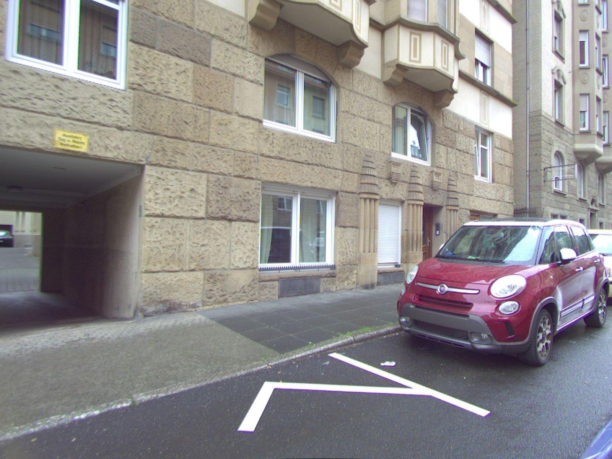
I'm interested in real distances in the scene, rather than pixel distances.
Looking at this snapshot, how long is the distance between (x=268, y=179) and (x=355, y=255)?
9.19 ft

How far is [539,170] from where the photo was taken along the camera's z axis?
16.3 metres

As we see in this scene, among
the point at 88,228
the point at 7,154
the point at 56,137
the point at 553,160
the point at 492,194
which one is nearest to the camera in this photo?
the point at 56,137

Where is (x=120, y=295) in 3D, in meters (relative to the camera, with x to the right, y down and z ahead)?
(-3.29, 1.13, 6.94)

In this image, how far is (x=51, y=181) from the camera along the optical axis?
330 inches

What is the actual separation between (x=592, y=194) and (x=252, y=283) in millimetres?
21630

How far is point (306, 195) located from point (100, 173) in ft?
13.1

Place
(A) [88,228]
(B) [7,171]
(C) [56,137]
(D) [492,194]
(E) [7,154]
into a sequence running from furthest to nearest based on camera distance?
1. (D) [492,194]
2. (A) [88,228]
3. (B) [7,171]
4. (E) [7,154]
5. (C) [56,137]

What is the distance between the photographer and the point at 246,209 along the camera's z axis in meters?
7.03

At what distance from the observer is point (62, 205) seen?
13.3m

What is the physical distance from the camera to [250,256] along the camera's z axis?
710 centimetres

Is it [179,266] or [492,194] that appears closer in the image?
[179,266]

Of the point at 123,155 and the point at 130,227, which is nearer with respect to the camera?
the point at 123,155

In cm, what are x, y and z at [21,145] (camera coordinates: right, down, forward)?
(-366, -105, 505)

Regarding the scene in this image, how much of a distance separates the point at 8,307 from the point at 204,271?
6316 millimetres

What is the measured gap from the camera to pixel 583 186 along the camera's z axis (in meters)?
20.1

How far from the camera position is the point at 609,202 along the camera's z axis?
22.4 m

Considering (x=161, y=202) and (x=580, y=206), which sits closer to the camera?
(x=161, y=202)

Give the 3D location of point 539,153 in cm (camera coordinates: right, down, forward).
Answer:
(1030, -321, 1624)

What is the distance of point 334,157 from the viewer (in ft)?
27.4

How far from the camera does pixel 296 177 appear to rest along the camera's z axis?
7.73 meters

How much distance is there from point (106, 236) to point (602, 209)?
2544 cm

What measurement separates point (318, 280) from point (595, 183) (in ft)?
68.1
